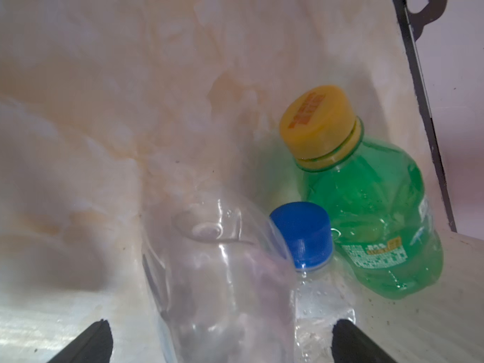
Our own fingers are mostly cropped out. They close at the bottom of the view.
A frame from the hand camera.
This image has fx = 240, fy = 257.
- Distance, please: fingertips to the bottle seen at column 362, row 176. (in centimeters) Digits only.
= 9.4
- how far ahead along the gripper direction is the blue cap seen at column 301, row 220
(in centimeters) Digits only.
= 3.7
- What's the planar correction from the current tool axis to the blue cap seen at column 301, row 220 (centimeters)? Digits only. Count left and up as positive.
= -4.1, 2.8
